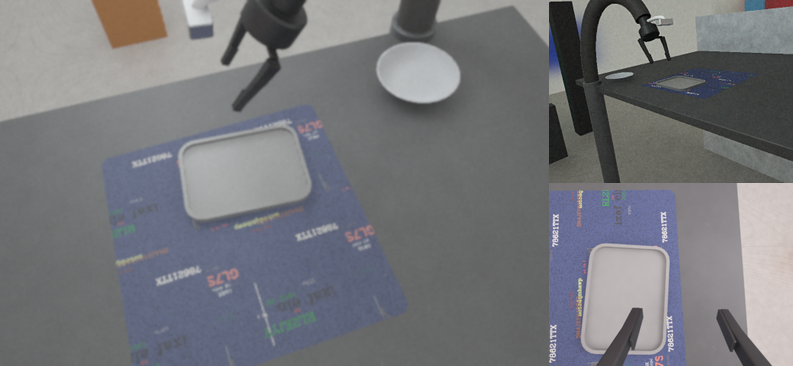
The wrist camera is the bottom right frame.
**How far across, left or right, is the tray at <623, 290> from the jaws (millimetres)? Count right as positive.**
-104

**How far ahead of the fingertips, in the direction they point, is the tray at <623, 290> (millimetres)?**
101

